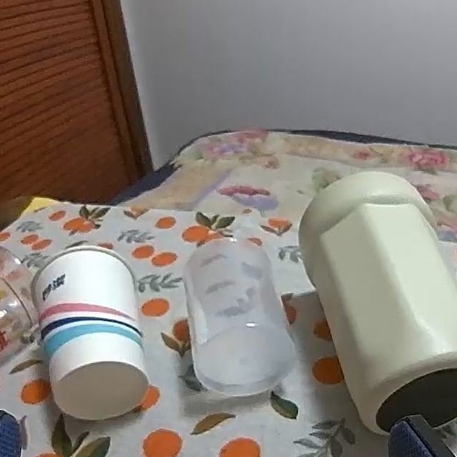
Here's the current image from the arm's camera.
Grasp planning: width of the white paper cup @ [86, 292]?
5.5cm

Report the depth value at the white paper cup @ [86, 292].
24.3cm

